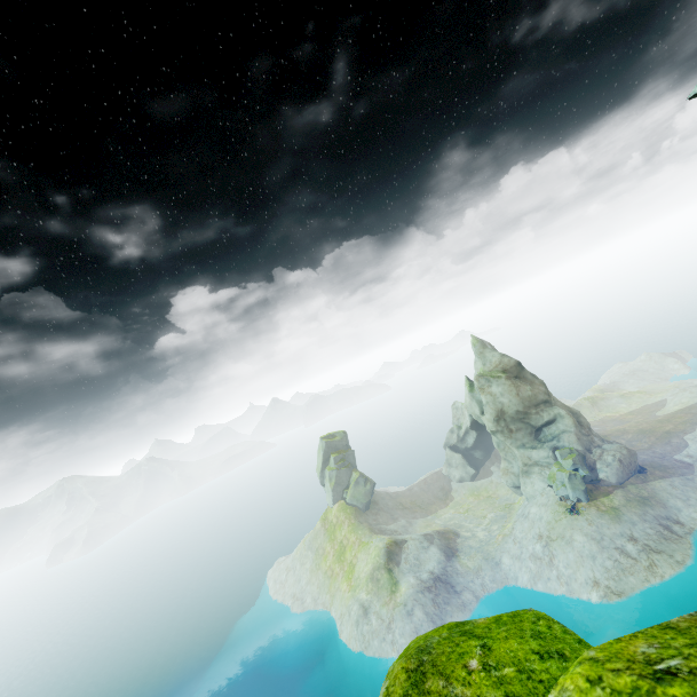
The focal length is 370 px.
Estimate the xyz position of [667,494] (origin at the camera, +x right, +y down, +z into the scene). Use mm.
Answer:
(46273, 21454, 52905)

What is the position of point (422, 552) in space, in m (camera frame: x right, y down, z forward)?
(12.39, 34.15, 60.21)

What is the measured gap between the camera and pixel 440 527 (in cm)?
6962

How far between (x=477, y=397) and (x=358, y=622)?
4363 centimetres

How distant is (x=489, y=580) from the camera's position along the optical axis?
54036 millimetres

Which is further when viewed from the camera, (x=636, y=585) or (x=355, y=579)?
(x=355, y=579)

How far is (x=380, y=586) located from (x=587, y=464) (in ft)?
125

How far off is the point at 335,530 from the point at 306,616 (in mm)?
15407

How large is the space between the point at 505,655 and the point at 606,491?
6671cm

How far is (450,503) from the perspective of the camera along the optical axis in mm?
78550

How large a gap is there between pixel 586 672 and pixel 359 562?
244ft

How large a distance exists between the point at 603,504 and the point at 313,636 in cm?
5269

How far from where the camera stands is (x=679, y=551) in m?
45.4

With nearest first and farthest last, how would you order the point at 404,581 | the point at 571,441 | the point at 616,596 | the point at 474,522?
the point at 616,596, the point at 404,581, the point at 571,441, the point at 474,522

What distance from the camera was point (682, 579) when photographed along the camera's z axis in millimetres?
42795

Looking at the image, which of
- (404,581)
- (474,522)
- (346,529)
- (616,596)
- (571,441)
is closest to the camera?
(616,596)

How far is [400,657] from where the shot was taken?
8.78ft

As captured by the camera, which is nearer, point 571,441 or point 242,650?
point 571,441

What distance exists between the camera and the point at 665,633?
0.82m

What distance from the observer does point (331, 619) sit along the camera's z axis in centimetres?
6301

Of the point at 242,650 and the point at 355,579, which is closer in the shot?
the point at 355,579

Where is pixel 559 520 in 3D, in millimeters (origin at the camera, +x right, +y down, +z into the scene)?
(30449, 25040, 52570)

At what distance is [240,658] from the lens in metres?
67.3
